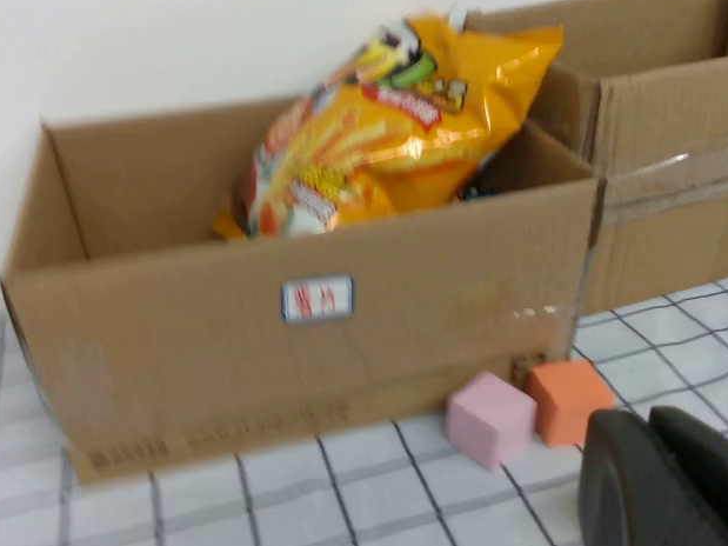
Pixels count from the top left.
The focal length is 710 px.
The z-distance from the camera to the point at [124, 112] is 50.4 centimeters.
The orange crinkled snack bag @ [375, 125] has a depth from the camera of 43.6 centimeters.
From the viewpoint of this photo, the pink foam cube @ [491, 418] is 39.8 centimeters away.
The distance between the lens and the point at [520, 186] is 47.6 centimeters.
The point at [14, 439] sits 43.7 centimeters from the camera.
